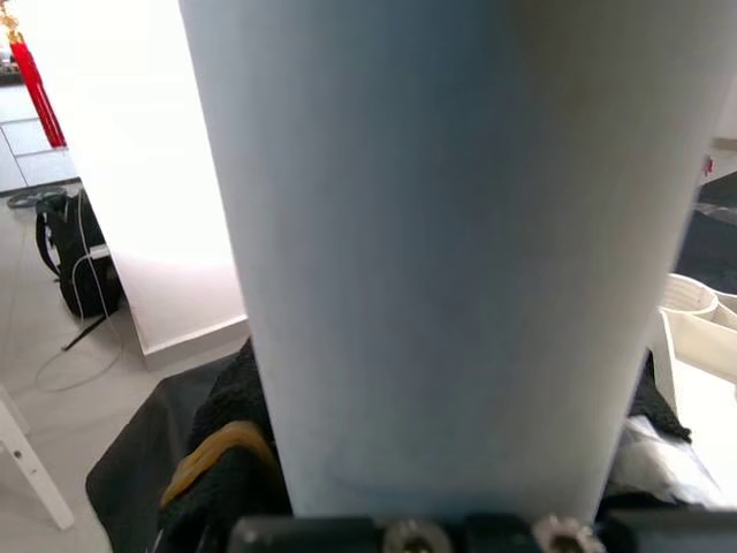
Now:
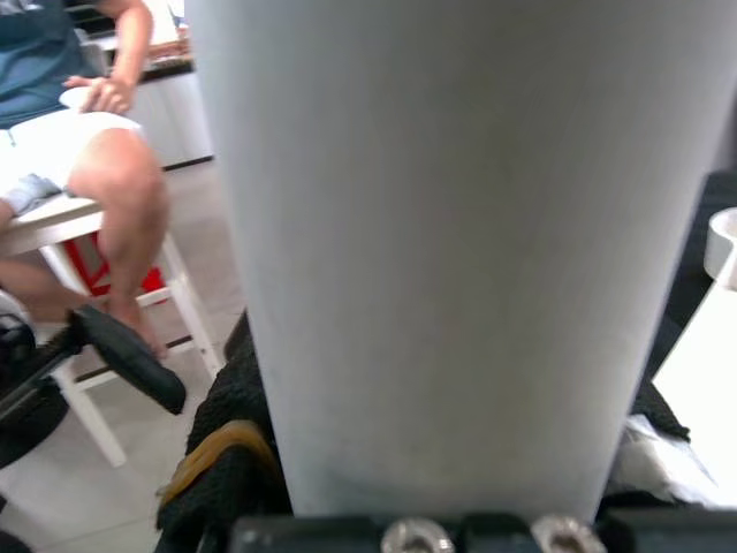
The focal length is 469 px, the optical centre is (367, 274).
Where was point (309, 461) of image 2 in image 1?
moved
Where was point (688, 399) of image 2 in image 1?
out of view
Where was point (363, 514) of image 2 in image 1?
on the gripper
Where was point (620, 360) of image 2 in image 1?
on the gripper
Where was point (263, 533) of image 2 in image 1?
on the gripper
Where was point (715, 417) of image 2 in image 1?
out of view
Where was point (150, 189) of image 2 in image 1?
out of view
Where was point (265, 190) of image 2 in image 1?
moved
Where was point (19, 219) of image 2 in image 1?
out of view
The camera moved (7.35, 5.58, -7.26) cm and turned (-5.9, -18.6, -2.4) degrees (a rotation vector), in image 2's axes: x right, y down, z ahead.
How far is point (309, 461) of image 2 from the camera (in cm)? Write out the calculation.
Match in image 1: it moved, so can't triangulate
Depth ≈ 6.3 cm
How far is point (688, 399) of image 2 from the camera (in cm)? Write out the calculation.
Match in image 1: out of view, so can't triangulate
Depth ≈ 20.5 cm
